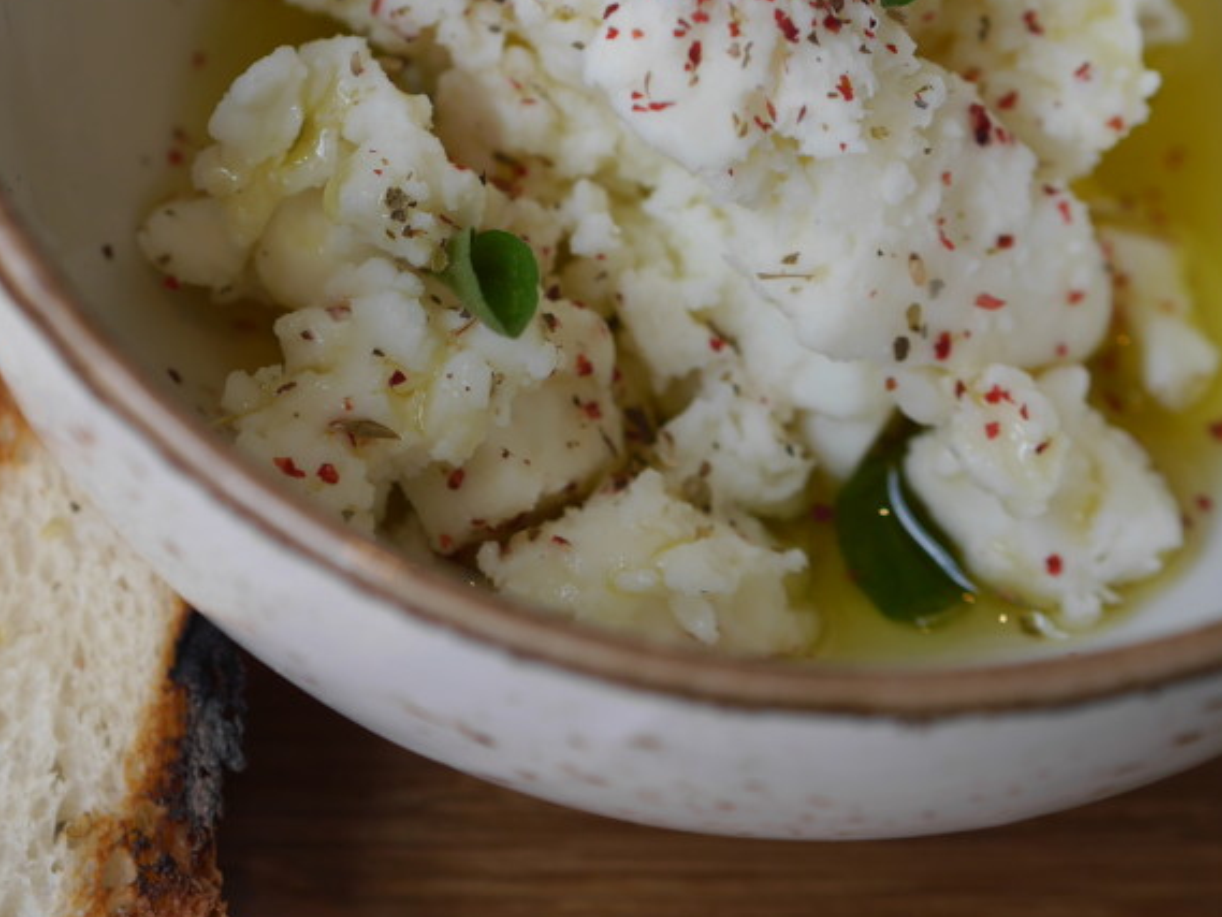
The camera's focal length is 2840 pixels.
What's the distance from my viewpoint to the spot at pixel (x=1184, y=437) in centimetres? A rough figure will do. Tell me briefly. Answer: Around 21 cm.
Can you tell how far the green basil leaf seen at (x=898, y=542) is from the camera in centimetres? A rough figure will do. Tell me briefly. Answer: Approximately 20 cm.
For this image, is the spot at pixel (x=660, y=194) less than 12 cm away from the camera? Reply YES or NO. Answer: NO
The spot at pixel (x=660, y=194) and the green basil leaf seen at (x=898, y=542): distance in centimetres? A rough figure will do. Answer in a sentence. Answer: My estimate is 3 cm.
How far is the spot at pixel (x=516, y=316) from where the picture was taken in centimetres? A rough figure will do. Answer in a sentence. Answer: Its depth is about 18 cm.
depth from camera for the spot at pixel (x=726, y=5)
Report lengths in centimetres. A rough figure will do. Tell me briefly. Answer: Close to 17 cm.
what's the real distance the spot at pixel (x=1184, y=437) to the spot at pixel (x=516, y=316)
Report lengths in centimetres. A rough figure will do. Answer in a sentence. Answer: It's about 6 cm.
